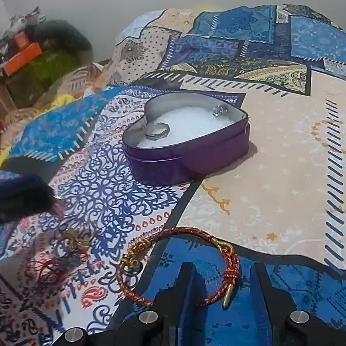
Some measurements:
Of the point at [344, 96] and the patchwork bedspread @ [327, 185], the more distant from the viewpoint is the point at [344, 96].
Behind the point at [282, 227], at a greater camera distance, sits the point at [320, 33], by 38.8 centimetres.
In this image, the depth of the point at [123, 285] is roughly 12.3 centimetres.
